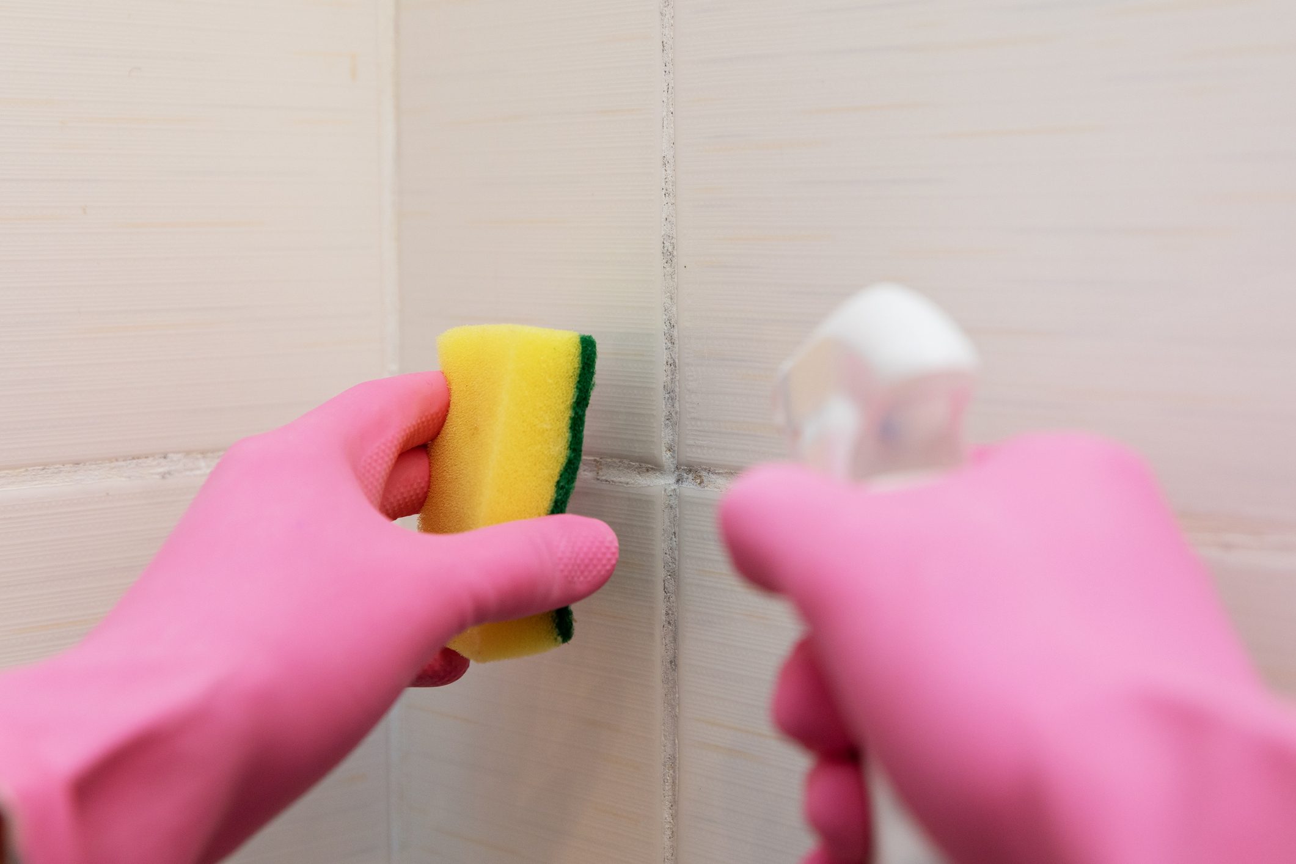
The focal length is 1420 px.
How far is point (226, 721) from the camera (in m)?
0.304
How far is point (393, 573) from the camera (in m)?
0.335
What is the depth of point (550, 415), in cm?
38.2
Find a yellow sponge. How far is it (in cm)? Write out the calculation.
Position in the image: (509, 451)
Opposite edges: (497, 658), (517, 327)
Apparent span = √((517 − 497)² + (658 − 327)²) = 332 px
Real span ≈ 9.0 cm
Depth = focal length × real span / apparent span = 1420 × 9.0 / 332 = 38.5 cm
